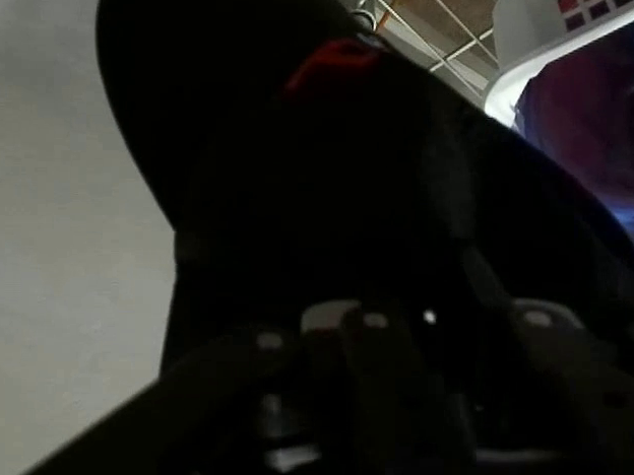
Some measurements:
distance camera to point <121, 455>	9.4 cm
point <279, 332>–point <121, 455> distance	3.7 cm
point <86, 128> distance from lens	75.2 cm
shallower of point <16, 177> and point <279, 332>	point <279, 332>
